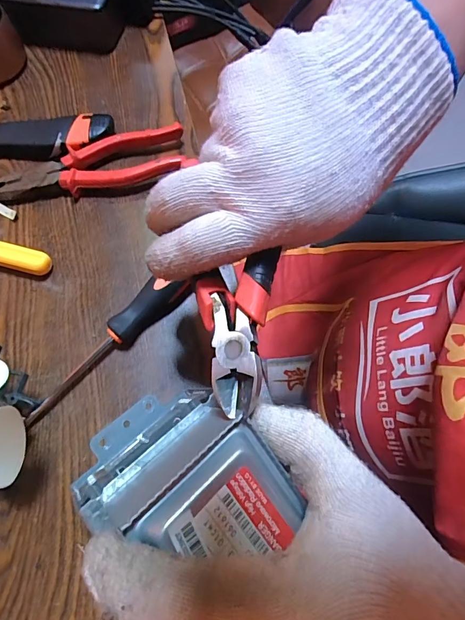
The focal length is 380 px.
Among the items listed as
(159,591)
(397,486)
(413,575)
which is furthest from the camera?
(397,486)

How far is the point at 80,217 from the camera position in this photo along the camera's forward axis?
0.352 meters

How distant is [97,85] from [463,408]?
46.7cm

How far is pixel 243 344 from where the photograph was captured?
0.182 metres

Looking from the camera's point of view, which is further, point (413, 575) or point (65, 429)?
point (65, 429)

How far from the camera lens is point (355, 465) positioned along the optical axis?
7.03 inches

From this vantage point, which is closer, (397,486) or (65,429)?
(65,429)

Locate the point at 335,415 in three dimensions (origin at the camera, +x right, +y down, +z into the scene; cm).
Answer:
(10.7, 11.0, 41.1)

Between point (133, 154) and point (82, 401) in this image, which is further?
point (133, 154)

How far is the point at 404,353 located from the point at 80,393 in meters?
0.272

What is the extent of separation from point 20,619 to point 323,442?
23.1 centimetres

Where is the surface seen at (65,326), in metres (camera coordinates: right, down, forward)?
(-0.142, 0.013, 0.314)

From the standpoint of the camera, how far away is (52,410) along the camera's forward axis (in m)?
0.286

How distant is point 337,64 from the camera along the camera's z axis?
0.538 feet

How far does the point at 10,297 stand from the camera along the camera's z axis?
32.1 centimetres

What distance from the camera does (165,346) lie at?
0.309 m

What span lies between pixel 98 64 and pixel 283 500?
0.486 m

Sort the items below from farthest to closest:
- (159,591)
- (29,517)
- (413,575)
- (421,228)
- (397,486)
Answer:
(421,228) → (397,486) → (29,517) → (413,575) → (159,591)

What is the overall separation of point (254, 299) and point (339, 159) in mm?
73

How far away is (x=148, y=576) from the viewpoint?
131 mm

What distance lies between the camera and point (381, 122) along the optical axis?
170 mm

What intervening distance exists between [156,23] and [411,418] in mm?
514

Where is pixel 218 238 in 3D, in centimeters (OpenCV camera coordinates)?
(-0.7, -3.4, 17.6)
